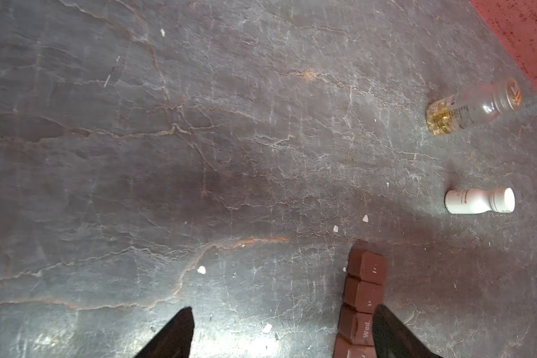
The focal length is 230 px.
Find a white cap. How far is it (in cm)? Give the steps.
Location: (503, 197)
Opposite edges: (490, 200), (515, 200)
Span in the image = 515 − 490 = 25 px
Real span ≈ 3.2 cm
Distance = focal length × real span ÷ span in the image = 230 × 3.2 ÷ 25 = 29.4 cm
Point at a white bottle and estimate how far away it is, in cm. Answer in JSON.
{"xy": [469, 200], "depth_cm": 33.0}
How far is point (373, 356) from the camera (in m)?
0.232
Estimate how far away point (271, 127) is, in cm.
22.4
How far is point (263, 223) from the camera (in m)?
0.212
